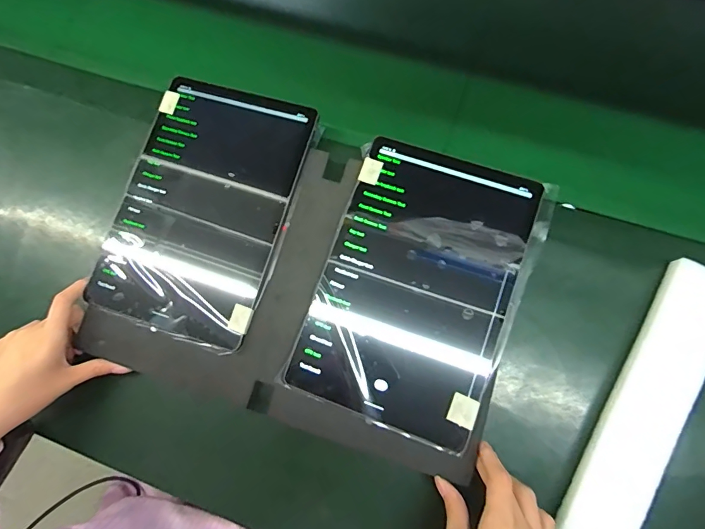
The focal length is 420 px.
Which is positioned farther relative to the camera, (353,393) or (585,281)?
(585,281)

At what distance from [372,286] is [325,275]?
0.046m

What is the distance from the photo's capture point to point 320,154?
43.0 cm

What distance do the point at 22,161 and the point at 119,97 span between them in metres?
0.138

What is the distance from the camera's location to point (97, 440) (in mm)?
398

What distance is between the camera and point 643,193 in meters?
0.463

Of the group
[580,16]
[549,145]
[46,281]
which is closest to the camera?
[46,281]

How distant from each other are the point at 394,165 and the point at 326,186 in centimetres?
7.1

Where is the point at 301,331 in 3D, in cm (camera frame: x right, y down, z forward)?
(-4.8, 6.2, 38.5)

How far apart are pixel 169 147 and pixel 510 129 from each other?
0.371m

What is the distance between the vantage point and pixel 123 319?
1.277 ft

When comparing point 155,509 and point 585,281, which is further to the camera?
point 585,281

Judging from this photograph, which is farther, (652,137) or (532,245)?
(652,137)

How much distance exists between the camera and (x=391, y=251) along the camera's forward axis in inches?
15.69

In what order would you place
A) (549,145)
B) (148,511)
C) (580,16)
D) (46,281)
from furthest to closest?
(580,16) > (549,145) > (46,281) > (148,511)

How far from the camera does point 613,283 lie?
1.391ft

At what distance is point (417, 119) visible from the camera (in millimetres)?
489

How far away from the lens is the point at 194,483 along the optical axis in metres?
0.397

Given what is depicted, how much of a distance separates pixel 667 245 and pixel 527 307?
14.4 centimetres

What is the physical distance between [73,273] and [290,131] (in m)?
0.275

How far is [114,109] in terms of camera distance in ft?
1.545

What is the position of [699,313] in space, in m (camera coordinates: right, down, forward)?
(0.312, 0.044, 0.400)

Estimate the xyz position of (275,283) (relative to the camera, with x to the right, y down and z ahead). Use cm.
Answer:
(-7.5, 1.8, 39.8)
